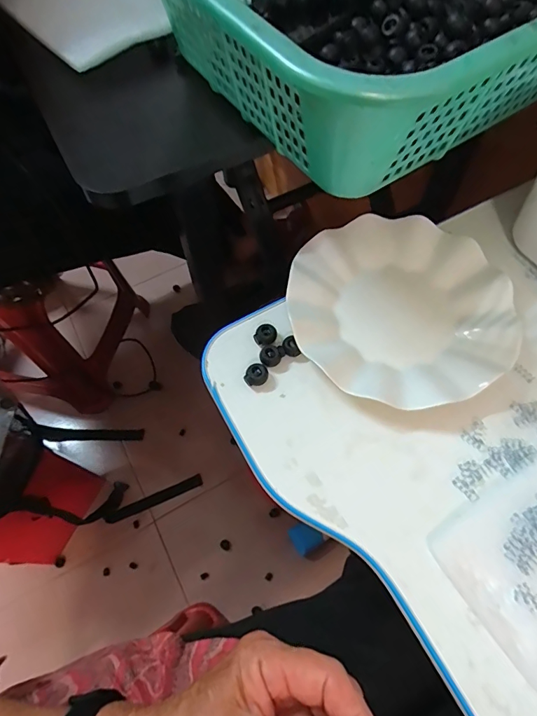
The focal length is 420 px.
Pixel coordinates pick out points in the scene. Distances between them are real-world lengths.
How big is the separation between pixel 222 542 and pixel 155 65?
0.826m

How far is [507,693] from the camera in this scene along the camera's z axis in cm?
25.5

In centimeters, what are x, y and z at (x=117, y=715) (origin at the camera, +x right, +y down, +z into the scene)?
(-8.3, 19.7, 23.5)

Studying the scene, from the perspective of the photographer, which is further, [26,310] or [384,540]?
[26,310]

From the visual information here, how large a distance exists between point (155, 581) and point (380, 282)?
2.554ft

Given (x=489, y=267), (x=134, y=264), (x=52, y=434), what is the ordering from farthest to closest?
(x=134, y=264) → (x=52, y=434) → (x=489, y=267)

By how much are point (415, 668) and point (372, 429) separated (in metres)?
0.240

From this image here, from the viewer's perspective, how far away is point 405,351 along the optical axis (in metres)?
0.357

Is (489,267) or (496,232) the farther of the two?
(496,232)

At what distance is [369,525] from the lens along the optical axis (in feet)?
0.981

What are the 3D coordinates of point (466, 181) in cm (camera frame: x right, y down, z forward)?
(26.0, -23.2, 55.5)

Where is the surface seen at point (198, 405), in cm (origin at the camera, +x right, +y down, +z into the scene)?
(-16.8, 11.3, 101.8)

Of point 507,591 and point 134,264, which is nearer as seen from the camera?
point 507,591

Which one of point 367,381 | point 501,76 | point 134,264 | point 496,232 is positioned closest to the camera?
point 501,76

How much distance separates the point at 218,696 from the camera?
0.217 metres

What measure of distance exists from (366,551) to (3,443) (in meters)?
0.597

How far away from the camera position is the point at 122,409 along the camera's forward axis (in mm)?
1033

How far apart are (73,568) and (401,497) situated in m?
0.827

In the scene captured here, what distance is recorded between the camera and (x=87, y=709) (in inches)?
9.75

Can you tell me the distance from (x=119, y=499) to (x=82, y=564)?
0.458 feet

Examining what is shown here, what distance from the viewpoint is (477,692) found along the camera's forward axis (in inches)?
10.15

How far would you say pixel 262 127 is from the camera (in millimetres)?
315

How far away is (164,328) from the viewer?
1.120 m
